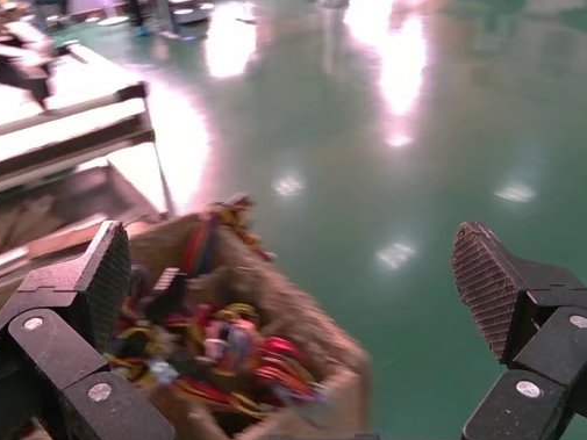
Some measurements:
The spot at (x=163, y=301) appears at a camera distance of 43.3 cm.
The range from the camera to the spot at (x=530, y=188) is 217.3 cm.
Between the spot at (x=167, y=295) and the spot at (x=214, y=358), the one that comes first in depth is the spot at (x=214, y=358).
